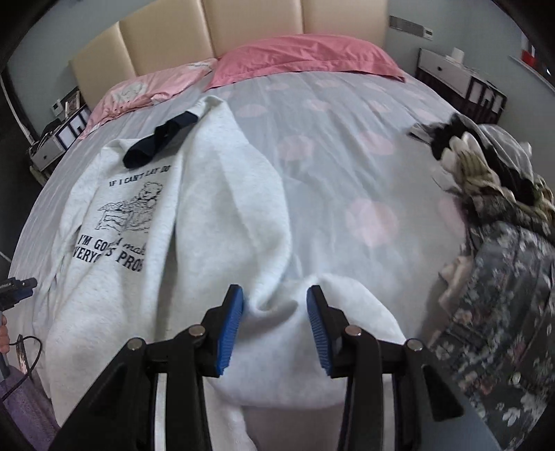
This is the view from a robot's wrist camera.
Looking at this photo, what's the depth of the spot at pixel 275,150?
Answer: 33.5 cm
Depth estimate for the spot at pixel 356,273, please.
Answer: 21.1 cm
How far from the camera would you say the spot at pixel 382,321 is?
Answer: 12.9 cm
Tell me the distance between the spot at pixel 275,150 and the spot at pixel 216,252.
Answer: 21.7 cm
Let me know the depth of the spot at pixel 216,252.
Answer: 19.3 cm
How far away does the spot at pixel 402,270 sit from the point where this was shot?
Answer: 20.5 cm
